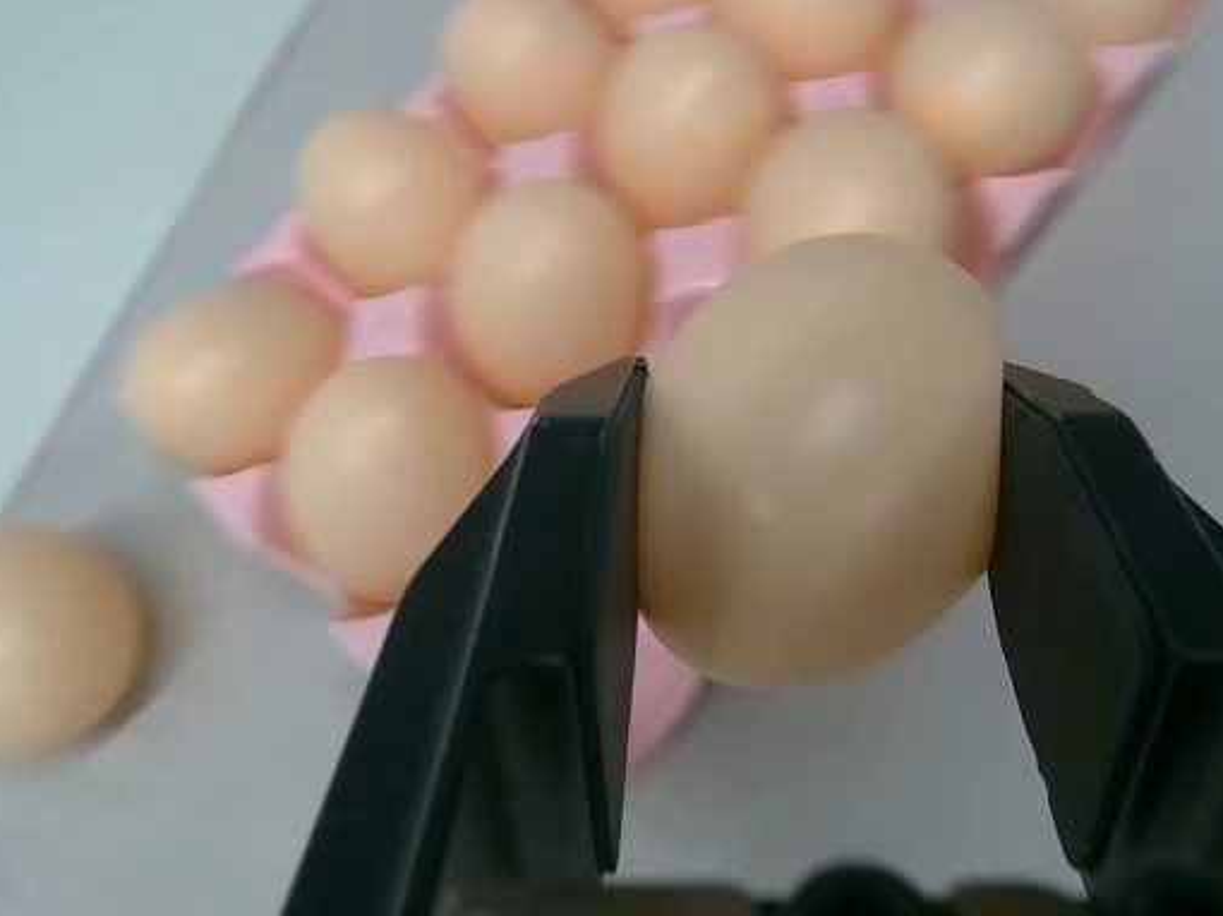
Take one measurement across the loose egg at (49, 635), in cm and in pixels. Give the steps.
Physical span ~ 4.2 cm
Edges: (49, 526), (49, 754)
Apparent span = 754 - 526 = 228 px
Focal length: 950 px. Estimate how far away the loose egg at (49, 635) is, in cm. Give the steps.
Distance = focal length * physical span / apparent span = 950 * 4.2 / 228 = 17.5 cm
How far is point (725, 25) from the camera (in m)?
0.201
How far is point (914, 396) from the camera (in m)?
0.086
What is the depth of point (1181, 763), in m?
0.066
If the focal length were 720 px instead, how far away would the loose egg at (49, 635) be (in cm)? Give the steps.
Distance = focal length * physical span / apparent span = 720 * 4.2 / 228 = 13.3 cm
